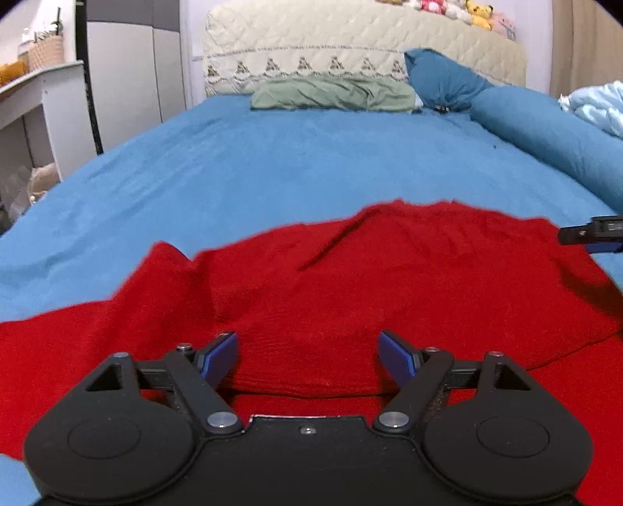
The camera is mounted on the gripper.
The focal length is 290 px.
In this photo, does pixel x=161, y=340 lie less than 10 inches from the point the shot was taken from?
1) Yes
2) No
1) Yes
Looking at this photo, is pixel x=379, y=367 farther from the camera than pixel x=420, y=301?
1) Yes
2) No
2) No
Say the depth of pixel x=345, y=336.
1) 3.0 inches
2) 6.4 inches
2) 6.4 inches
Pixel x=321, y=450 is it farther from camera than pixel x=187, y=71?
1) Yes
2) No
2) No
